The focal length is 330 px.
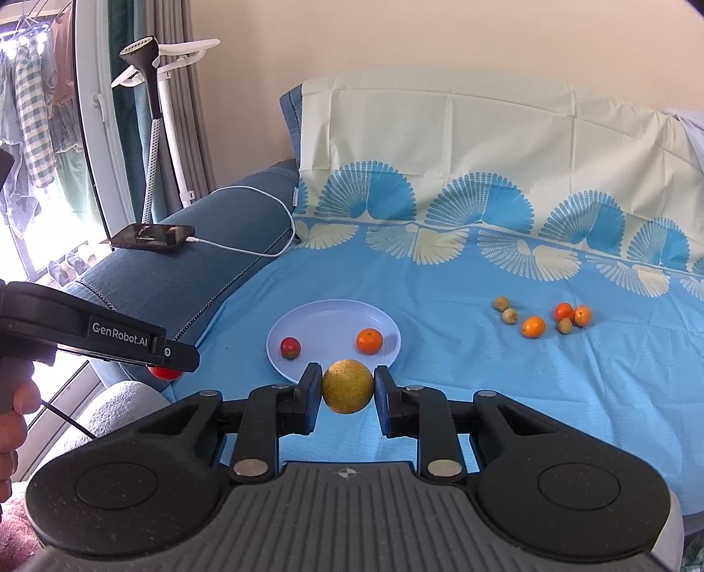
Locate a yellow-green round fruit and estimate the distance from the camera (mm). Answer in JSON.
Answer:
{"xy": [348, 386], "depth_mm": 118}

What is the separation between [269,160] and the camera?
3.495ft

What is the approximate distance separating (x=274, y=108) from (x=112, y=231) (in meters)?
0.764

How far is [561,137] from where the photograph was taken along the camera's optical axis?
610 mm

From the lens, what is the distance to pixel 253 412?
0.261 ft

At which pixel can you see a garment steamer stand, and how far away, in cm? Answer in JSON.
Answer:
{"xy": [154, 110], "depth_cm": 70.8}

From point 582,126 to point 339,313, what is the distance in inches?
29.08

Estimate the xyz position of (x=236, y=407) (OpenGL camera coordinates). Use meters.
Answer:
(-0.033, -0.033, -0.089)

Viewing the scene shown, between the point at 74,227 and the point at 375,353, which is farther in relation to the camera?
the point at 74,227

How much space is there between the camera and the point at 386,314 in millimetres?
519

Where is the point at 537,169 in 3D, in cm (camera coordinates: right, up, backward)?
(45.3, 30.4, -66.0)

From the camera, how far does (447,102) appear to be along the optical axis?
66.8 cm

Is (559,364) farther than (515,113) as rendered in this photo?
No

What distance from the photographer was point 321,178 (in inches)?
31.99

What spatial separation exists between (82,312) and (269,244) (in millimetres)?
647

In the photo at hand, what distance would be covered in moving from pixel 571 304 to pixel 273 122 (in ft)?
3.303

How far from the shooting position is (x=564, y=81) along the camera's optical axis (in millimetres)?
559

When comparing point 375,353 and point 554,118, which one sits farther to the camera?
point 554,118

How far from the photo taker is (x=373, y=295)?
603 millimetres
